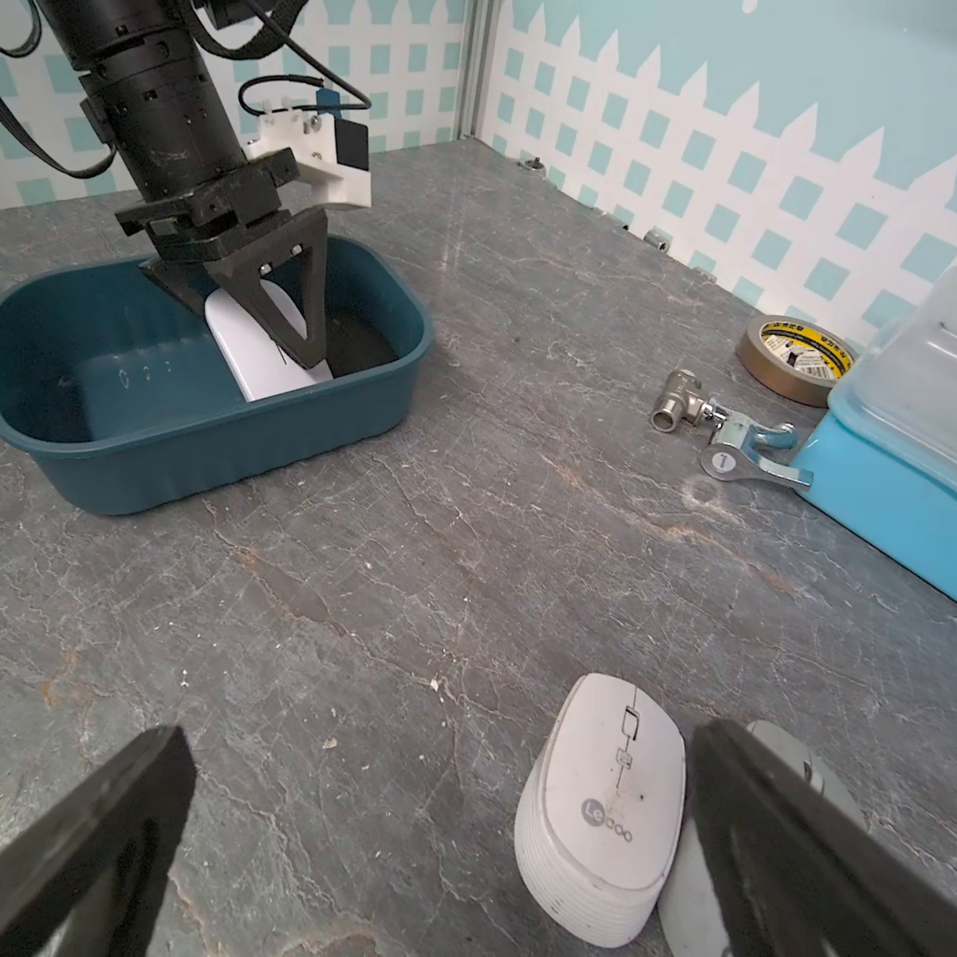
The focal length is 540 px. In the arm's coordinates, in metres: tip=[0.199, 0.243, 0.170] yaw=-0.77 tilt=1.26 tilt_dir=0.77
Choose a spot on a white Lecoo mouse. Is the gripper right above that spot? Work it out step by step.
White Lecoo mouse: at (603, 799)
Going straight down, the gripper lands at: (394, 918)
Gap right in the picture ≈ 0.080 m
Gap up in the picture ≈ 0.033 m
Picture right, in the arm's axes = (cos(yaw), sin(yaw)) = (cos(-0.77), sin(-0.77)) = (0.718, -0.696)
Picture up, in the arm's axes = (-sin(yaw), cos(yaw)) = (0.696, 0.718)
Move = gap right * picture right + gap up * picture up = 0.080 * (0.718, -0.696) + 0.033 * (0.696, 0.718) = (0.080, -0.032) m
Goal = tip + move = (0.199, 0.243) + (0.080, -0.032) = (0.279, 0.211) m
Length of the move = sqrt(0.080^2 + (-0.032)^2) = 0.086 m
Lined up (within 0.02 m)? 0.086 >= 0.02, so no
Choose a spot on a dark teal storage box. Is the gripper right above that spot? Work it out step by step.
Dark teal storage box: at (113, 393)
Going straight down, the gripper lands at: (394, 918)
Gap right in the picture ≈ -0.212 m
Gap up in the picture ≈ 0.259 m
Picture right, in the arm's axes = (cos(yaw), sin(yaw)) = (cos(-0.77), sin(-0.77)) = (0.718, -0.696)
Picture up, in the arm's axes = (-sin(yaw), cos(yaw)) = (0.696, 0.718)
Move = gap right * picture right + gap up * picture up = -0.212 * (0.718, -0.696) + 0.259 * (0.696, 0.718) = (0.028, 0.334) m
Goal = tip + move = (0.199, 0.243) + (0.028, 0.334) = (0.227, 0.577) m
Length of the move = sqrt(0.028^2 + 0.334^2) = 0.335 m
Lined up (within 0.02 m)? 0.335 >= 0.02, so no
